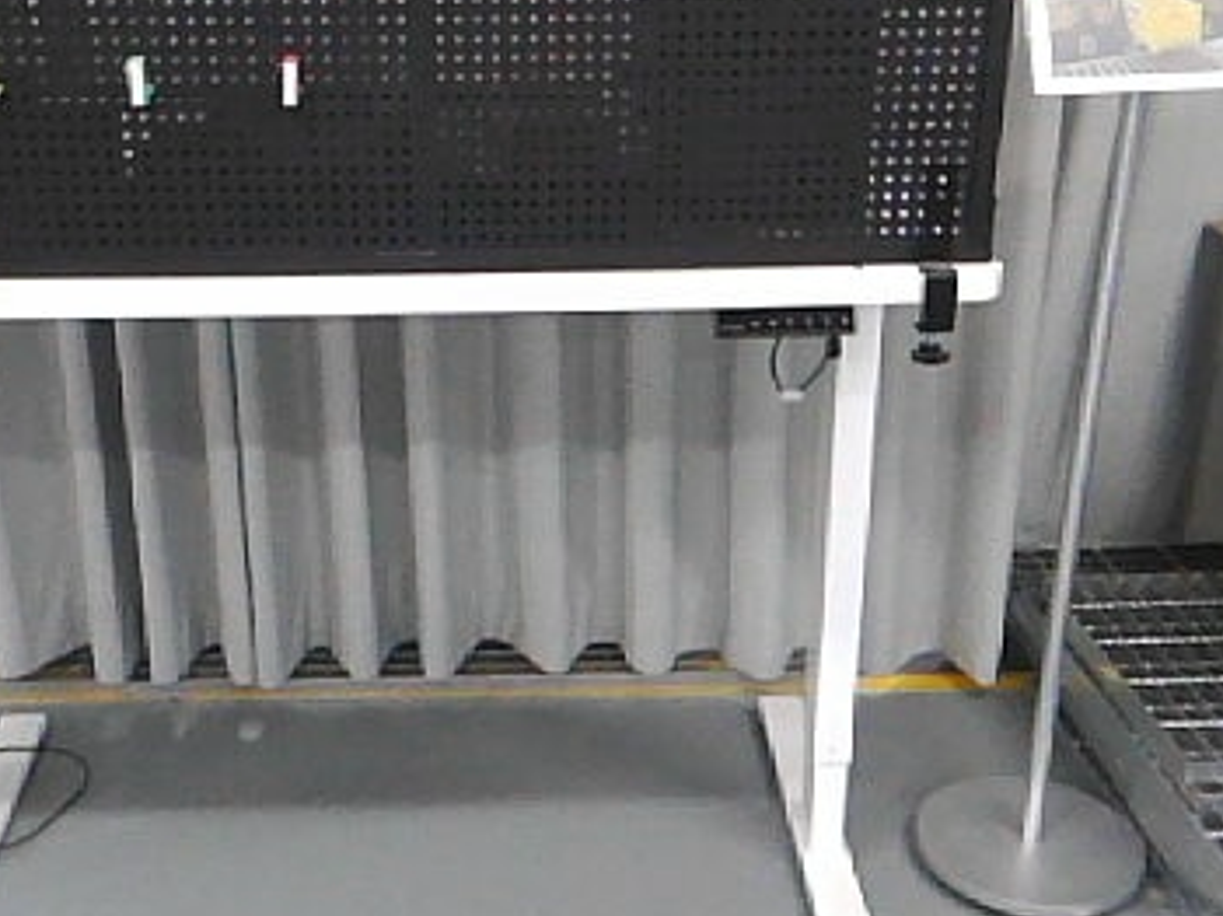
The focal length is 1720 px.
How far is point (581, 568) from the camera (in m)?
2.46
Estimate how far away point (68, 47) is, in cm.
144.7
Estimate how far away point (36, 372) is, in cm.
238.6
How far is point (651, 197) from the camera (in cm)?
150.5
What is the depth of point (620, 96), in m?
1.50
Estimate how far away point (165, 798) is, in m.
2.31
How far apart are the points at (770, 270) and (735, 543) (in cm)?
93.1
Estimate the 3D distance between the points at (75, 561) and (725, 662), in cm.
95.1
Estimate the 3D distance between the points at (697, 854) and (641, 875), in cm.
9.3
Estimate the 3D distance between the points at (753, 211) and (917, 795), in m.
0.99
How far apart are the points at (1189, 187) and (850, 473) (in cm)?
83.2
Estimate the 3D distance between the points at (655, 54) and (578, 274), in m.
0.20
